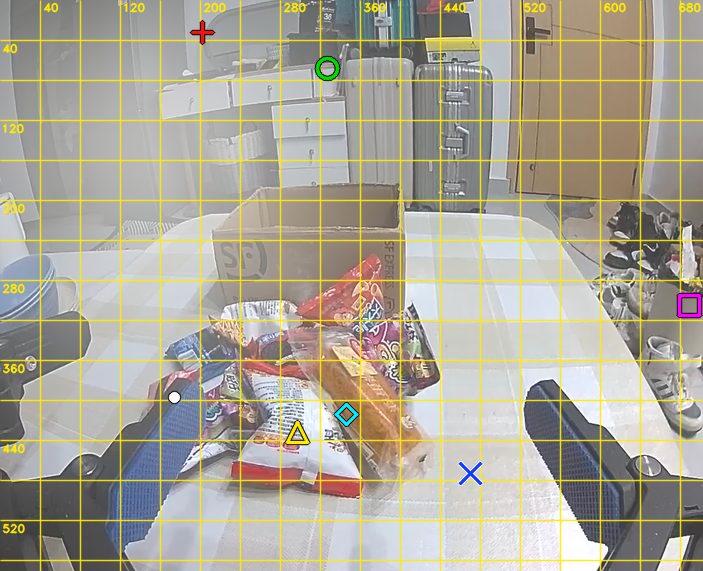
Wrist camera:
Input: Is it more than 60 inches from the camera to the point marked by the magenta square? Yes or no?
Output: no
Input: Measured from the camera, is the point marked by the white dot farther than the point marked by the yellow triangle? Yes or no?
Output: no
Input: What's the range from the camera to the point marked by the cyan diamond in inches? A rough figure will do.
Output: 11 inches
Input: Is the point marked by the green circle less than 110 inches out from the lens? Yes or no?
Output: yes
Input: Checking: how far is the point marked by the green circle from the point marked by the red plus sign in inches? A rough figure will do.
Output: 43 inches
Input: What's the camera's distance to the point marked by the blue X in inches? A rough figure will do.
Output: 11 inches
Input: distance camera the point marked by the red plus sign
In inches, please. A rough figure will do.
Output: 79 inches
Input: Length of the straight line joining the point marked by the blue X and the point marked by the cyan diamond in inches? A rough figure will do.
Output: 4 inches
